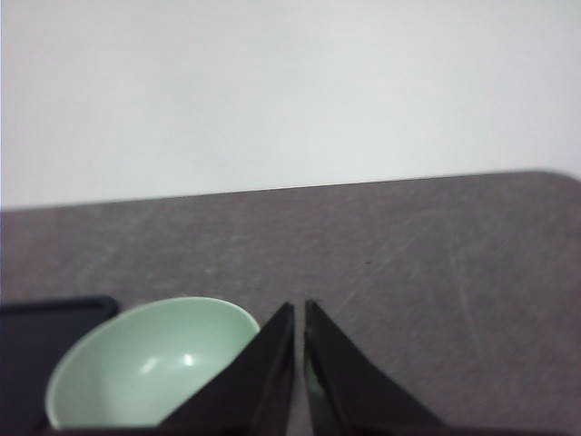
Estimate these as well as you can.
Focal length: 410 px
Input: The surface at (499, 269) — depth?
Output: 442 mm.
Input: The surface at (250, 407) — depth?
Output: 72 mm.
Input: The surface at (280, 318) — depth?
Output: 112 mm.
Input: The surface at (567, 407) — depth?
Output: 277 mm.
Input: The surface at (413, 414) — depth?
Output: 69 mm.
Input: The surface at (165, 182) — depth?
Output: 729 mm.
